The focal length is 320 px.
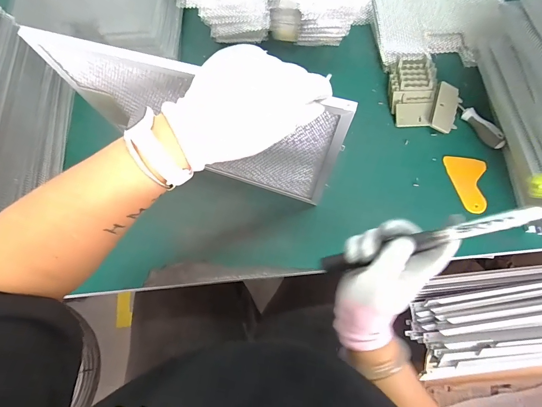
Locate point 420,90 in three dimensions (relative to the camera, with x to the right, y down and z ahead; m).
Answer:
(0.271, -0.205, 0.580)

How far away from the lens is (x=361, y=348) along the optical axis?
0.34 meters

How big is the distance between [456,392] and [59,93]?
1101 millimetres

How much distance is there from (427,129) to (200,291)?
525 mm

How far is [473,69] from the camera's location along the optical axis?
0.62 metres

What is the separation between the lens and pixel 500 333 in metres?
0.69

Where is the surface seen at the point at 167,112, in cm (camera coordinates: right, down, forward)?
(-9.2, -8.0, 28.2)

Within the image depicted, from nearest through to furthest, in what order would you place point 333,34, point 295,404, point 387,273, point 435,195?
1. point 295,404
2. point 387,273
3. point 435,195
4. point 333,34

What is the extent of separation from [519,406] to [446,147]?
72.2 cm

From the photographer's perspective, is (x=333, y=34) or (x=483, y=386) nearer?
(x=333, y=34)

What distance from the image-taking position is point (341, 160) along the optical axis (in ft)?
2.08

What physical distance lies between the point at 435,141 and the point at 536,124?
0.14m

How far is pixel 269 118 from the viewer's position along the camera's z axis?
29.7cm

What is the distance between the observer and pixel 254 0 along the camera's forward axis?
1.642 ft

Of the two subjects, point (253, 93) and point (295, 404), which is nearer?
point (295, 404)

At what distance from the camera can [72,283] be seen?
28.5cm

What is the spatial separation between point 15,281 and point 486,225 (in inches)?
15.92

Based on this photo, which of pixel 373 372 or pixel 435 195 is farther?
pixel 435 195

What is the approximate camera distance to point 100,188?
0.26 m

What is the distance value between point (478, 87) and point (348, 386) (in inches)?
23.44

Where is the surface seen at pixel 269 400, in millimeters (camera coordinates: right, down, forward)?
(-1, 158, 257)

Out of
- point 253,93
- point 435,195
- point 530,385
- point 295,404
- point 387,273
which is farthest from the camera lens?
point 530,385

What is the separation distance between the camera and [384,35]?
24.08 inches
